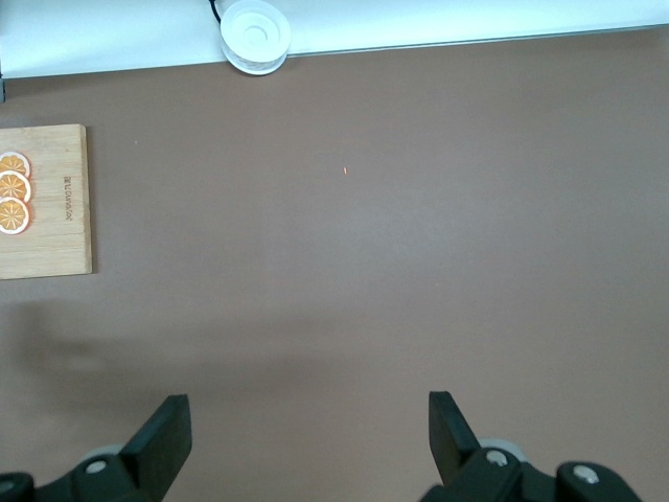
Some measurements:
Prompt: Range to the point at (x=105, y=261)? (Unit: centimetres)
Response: 64.0 centimetres

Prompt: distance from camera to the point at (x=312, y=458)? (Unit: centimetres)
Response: 63.1 centimetres

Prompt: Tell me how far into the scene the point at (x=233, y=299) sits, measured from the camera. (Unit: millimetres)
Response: 638 millimetres

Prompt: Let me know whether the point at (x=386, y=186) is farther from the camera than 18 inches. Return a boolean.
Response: true

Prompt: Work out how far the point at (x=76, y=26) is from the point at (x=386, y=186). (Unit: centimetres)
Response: 55.4 centimetres

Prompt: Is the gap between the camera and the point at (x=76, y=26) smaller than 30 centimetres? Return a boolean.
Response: false

